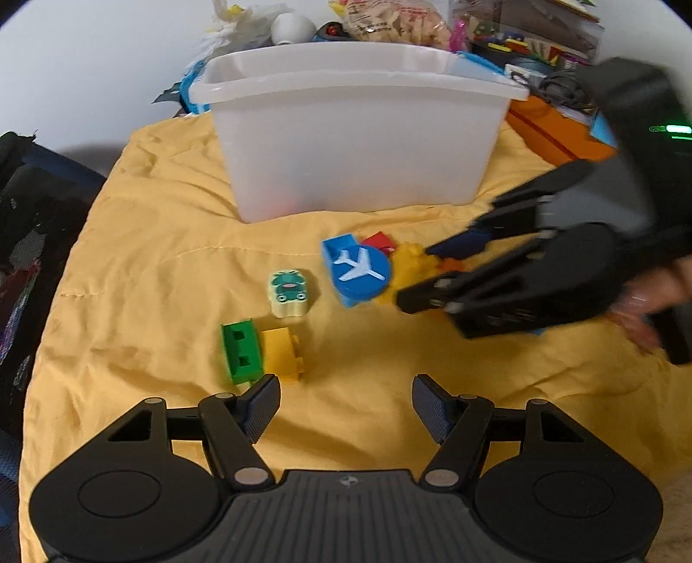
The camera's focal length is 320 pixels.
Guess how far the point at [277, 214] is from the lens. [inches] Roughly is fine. about 10 in
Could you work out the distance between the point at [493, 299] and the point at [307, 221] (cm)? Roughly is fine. about 17 cm
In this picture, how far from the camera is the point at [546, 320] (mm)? about 106 mm
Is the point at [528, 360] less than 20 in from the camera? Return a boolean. true
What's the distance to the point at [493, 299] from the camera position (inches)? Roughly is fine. about 5 in
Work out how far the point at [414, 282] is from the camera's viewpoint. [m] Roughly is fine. about 0.20 m
